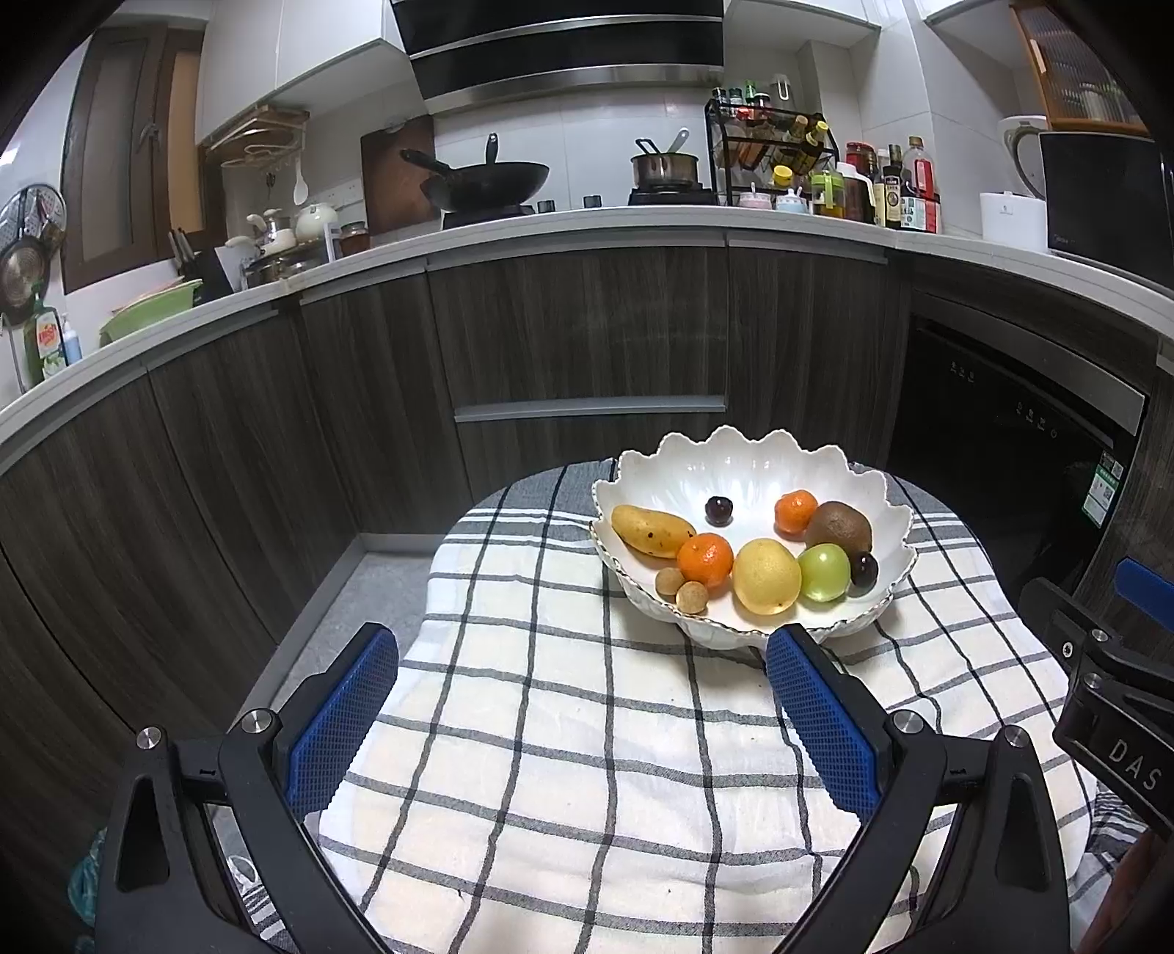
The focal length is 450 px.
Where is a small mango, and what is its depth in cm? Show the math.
Location: (651, 529)
Edges: (645, 555), (657, 511)
Size in the image = sqrt((657 - 645)**2 + (555 - 511)**2) = 46 px
Actual size ~ 3.8 cm
Depth = focal length * actual size / size in the image = 450 * 3.8 / 46 = 37.2 cm
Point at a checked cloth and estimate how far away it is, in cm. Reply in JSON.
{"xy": [588, 734], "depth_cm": 26.5}
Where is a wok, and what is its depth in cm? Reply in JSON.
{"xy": [485, 184], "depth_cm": 83.0}
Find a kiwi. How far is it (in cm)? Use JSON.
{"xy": [841, 528], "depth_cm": 33.5}
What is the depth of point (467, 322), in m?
0.85
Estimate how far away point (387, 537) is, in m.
1.18
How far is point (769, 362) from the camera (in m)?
0.83
